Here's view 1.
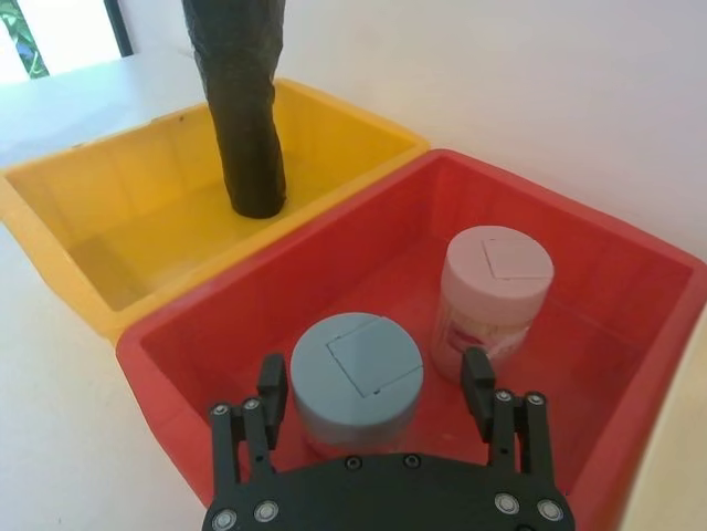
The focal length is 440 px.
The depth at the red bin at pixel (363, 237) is 27.7 centimetres.
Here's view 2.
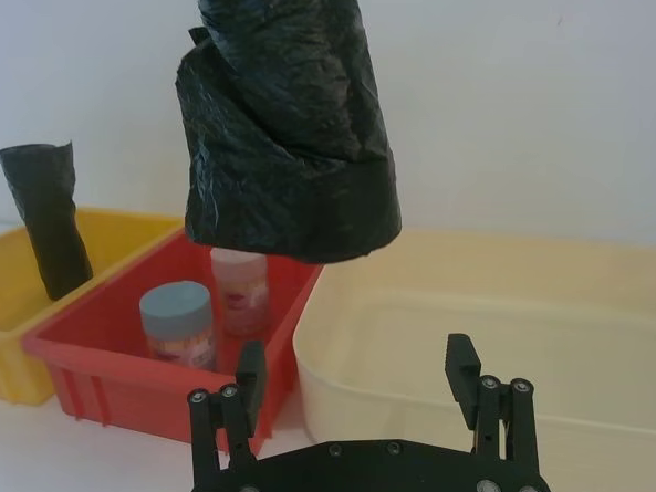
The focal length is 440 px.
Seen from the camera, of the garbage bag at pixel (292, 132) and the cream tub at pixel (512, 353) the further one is the cream tub.
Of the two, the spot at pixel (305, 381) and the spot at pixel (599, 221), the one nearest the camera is the spot at pixel (305, 381).
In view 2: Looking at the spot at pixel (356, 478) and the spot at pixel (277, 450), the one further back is the spot at pixel (277, 450).
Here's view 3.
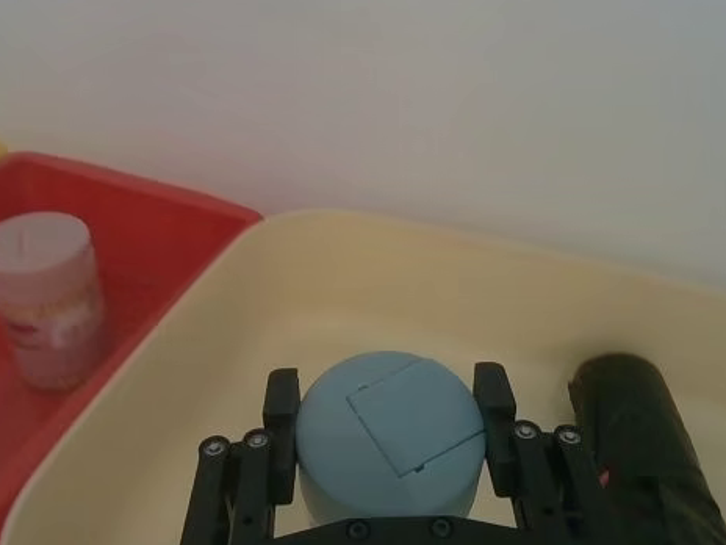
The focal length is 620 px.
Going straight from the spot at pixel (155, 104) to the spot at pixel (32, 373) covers 20.4 centimetres.
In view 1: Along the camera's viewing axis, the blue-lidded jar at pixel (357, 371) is 16.0 centimetres out.
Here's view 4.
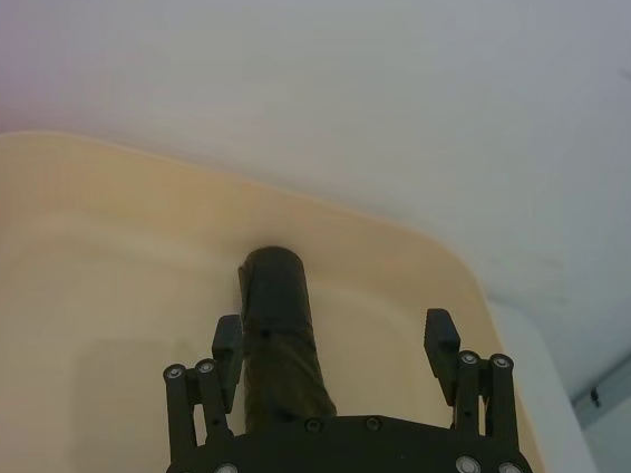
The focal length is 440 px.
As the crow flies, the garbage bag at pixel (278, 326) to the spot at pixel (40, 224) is 20.6 centimetres.
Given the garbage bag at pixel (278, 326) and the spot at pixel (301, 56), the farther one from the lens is the spot at pixel (301, 56).
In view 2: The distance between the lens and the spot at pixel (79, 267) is 46.2 centimetres.
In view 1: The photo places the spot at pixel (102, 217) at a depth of 33.1 centimetres.
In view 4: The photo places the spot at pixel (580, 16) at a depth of 30.9 centimetres.
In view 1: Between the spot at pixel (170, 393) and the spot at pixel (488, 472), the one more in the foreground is the spot at pixel (488, 472).
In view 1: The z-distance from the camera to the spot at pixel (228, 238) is 33.4 centimetres.
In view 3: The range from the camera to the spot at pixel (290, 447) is 14.9 centimetres.
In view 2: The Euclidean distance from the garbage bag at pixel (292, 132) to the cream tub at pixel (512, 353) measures 35.4 centimetres.
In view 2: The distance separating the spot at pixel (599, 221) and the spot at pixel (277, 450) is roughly 41.6 centimetres.
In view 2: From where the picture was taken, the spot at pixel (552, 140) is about 45.7 centimetres away.
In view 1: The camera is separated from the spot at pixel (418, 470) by 10.8 centimetres.
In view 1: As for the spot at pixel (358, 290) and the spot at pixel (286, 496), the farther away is the spot at pixel (358, 290).
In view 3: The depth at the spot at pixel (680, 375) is 35.1 centimetres.
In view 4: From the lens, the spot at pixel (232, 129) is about 37.2 centimetres away.
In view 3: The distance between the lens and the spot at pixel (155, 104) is 42.4 centimetres.
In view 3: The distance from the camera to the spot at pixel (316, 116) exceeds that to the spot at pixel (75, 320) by 9.5 centimetres.
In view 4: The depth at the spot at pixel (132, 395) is 26.9 centimetres.
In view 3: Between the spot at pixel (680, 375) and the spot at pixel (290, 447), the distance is 28.3 centimetres.
